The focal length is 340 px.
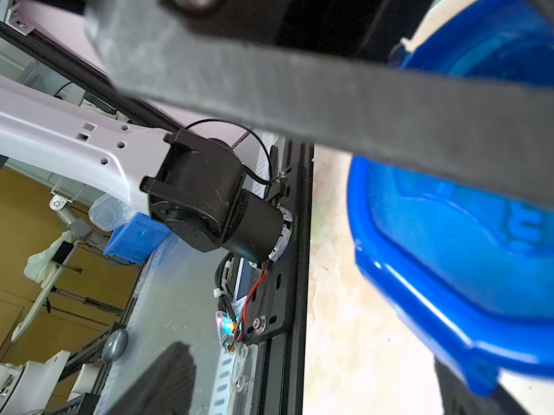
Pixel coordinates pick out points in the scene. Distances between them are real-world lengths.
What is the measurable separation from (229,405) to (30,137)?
0.921 ft

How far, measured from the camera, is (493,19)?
7.9 centimetres

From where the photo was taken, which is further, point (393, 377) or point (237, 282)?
point (237, 282)

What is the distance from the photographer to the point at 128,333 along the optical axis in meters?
0.70

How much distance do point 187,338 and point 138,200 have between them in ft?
0.79

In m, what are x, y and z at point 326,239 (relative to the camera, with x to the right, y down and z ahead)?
(0.051, 0.028, 0.344)

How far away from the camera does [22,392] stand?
33.57 inches

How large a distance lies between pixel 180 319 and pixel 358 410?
0.36 m

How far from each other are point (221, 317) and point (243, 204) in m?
0.12

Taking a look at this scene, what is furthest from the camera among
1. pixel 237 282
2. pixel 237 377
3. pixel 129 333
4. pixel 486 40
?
pixel 129 333

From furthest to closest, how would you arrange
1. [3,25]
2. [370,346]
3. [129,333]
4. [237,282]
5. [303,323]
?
1. [129,333]
2. [3,25]
3. [237,282]
4. [303,323]
5. [370,346]

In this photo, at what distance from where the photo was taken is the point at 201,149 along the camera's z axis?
1.078 feet

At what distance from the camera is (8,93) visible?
30.6 cm

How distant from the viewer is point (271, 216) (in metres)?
0.37

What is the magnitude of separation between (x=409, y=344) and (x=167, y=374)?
181mm

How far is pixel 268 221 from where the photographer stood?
1.202 ft

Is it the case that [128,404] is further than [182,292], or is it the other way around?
[182,292]

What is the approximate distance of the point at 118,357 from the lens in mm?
668

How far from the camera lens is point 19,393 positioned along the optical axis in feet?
2.79

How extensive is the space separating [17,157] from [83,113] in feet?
0.20

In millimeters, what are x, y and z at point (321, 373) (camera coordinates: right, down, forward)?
(37, 118, 276)

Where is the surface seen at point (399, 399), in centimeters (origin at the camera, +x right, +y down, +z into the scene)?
(7.7, 10.8, 21.5)

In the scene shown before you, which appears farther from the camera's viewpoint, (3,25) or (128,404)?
(3,25)
